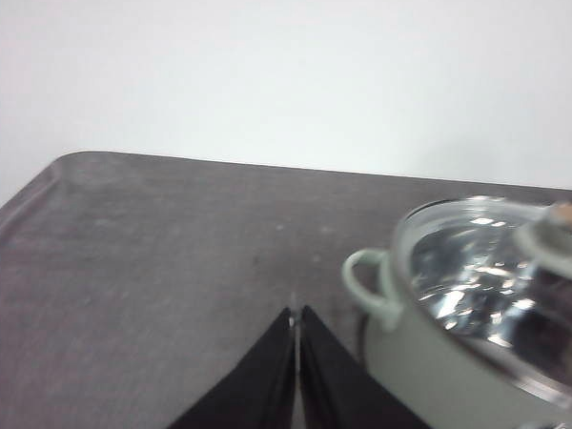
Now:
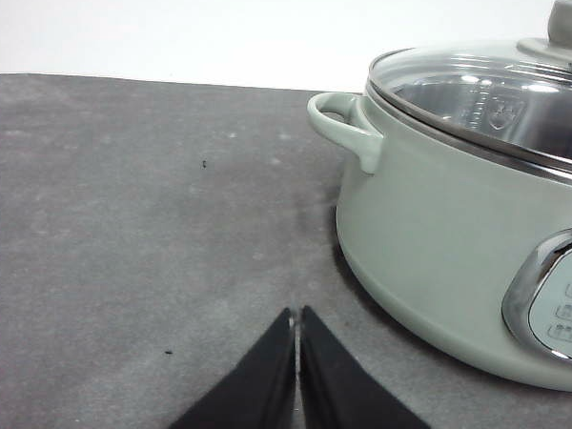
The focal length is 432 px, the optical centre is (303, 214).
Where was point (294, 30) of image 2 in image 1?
[339, 123]
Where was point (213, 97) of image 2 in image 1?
[264, 181]
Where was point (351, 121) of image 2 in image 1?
[378, 279]
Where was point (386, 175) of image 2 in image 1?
[402, 341]
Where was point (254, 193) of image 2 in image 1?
[296, 295]
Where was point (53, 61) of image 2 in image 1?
[132, 142]
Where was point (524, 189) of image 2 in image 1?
[500, 390]
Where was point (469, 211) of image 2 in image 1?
[461, 392]
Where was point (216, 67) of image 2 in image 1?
[269, 151]
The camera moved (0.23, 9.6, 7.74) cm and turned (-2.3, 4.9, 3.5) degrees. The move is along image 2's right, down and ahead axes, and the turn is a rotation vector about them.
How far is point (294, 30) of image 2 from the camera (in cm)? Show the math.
Match in image 1: (339, 123)
Lens distortion: small
Corrected for the turn = (339, 123) rotated by (2.3, -4.9, -3.5) degrees = (296, 104)
Disparity in y = 104 - 30 = 74 px
Pixels from centre = 104 - 214 = -110 px
Depth = (focal length * move down - pixels from centre * move ahead) / disparity = (432 * 9.6 - (-110) * 7.74) / 74 = (4147.2 - (-851.4)) / 74 = 4998.6 / 74 = 67.5 cm
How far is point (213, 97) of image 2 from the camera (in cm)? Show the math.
Match in image 1: (264, 181)
Lens distortion: small
Corrected for the turn = (264, 181) rotated by (2.3, -4.9, -3.5) degrees = (224, 167)
Disparity in y = 167 - 97 = 70 px
Pixels from centre = 167 - 214 = -47 px
Depth = (focal length * move down - pixels from centre * move ahead) / disparity = (432 * 9.6 - (-47) * 7.74) / 70 = (4147.2 - (-363.78)) / 70 = 4510.98 / 70 = 64.4 cm
